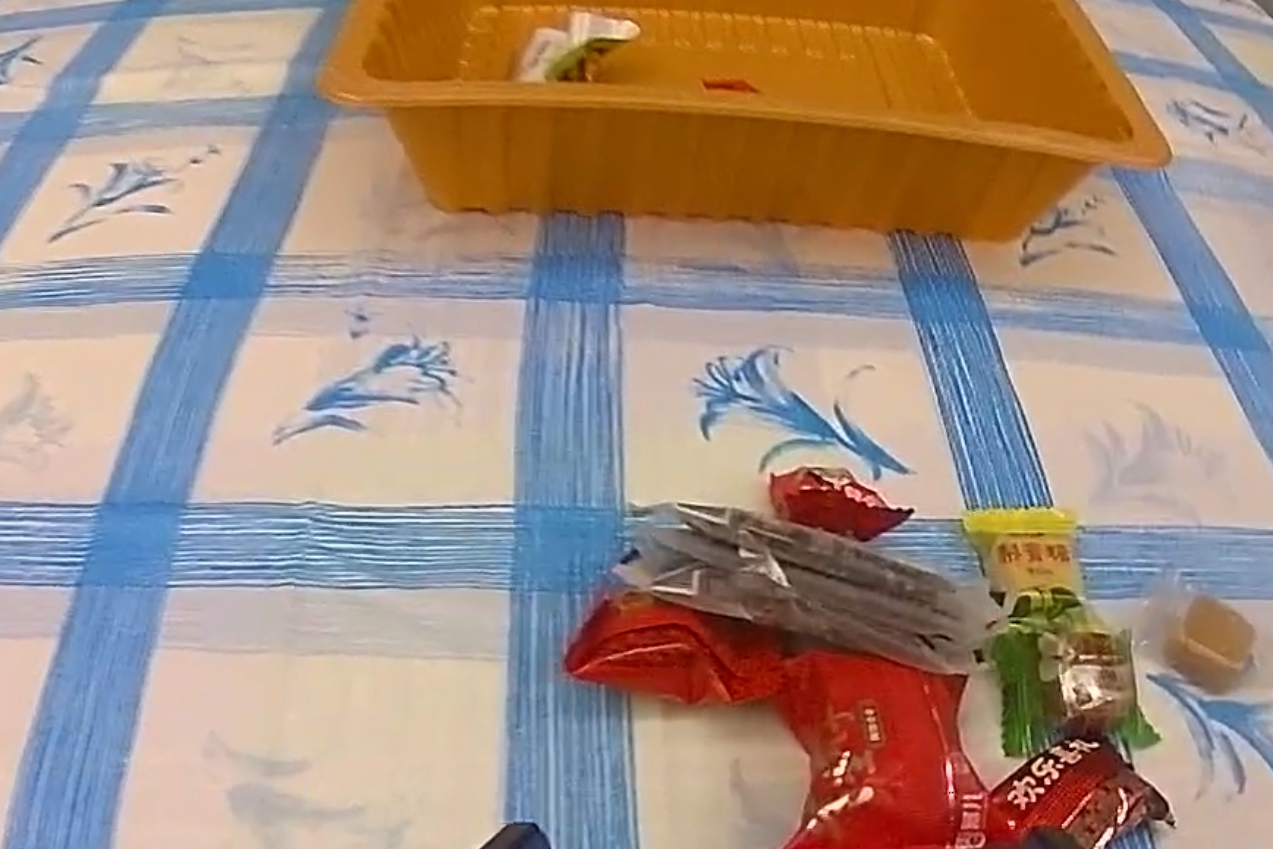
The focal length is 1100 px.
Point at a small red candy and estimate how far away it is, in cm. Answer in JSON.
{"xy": [830, 502], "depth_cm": 26.4}
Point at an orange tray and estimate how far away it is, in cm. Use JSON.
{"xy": [929, 78], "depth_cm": 44.5}
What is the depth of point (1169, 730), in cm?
26.3
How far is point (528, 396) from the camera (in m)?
0.296
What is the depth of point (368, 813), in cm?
21.5
